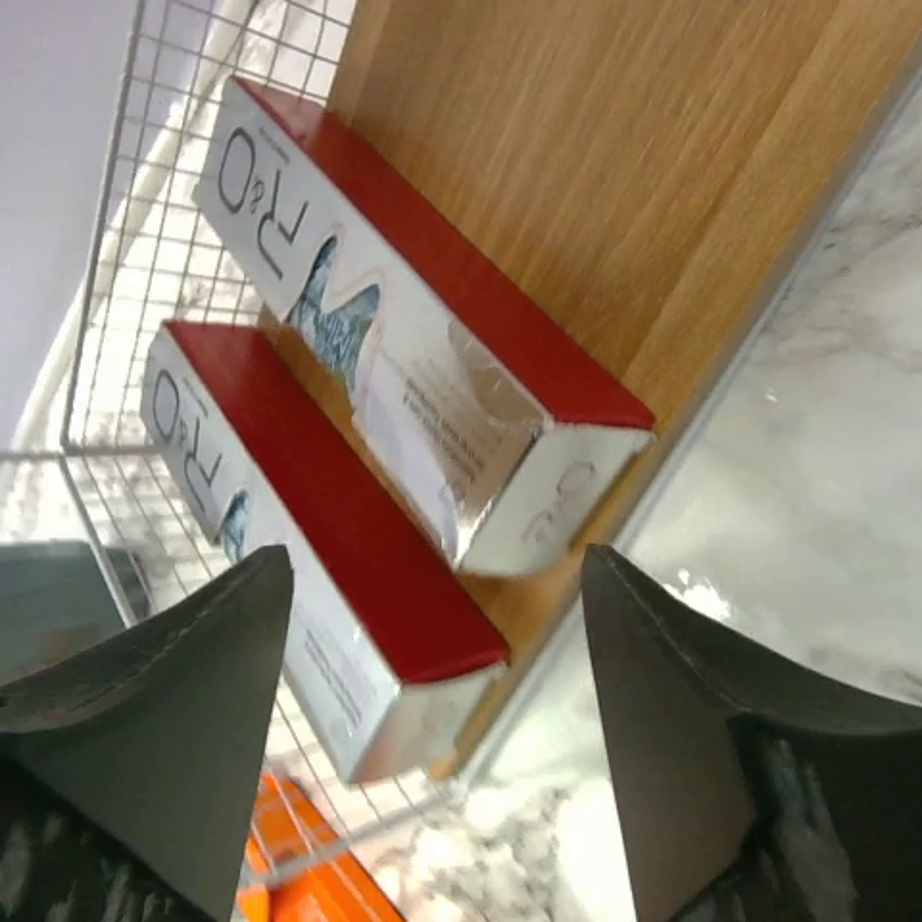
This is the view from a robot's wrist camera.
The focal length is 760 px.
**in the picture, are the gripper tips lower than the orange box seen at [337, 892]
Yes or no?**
no

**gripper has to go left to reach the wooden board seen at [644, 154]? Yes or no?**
no

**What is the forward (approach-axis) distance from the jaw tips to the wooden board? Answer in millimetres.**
about 96 millimetres

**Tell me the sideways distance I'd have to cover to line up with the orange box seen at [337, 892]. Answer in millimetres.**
45 millimetres left

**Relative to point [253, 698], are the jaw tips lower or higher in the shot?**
higher

